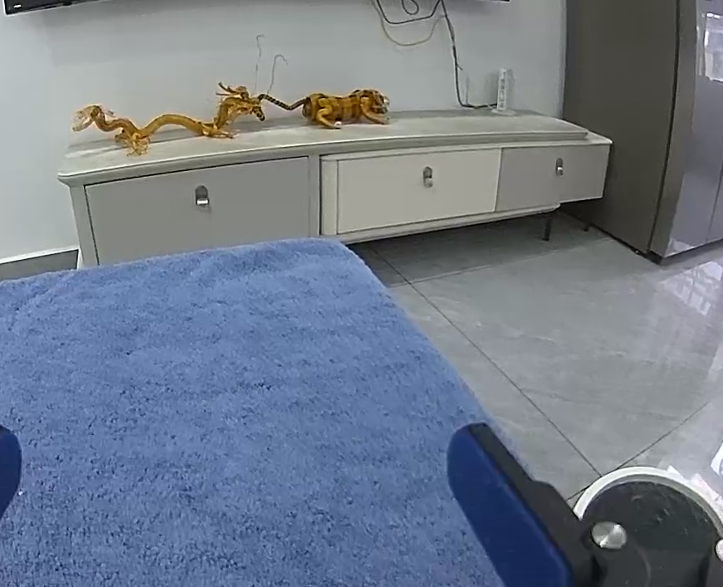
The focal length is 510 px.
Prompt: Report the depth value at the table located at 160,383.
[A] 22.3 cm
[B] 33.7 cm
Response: [B]

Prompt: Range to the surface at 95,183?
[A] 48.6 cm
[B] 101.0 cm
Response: [B]

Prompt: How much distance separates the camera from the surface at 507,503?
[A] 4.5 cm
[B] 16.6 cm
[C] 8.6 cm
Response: [C]

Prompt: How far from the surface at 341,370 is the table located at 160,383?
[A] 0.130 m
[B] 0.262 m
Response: [A]

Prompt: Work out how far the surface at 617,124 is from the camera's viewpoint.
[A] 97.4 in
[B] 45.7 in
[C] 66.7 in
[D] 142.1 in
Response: [C]

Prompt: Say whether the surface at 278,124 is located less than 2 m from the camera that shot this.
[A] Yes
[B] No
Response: [A]

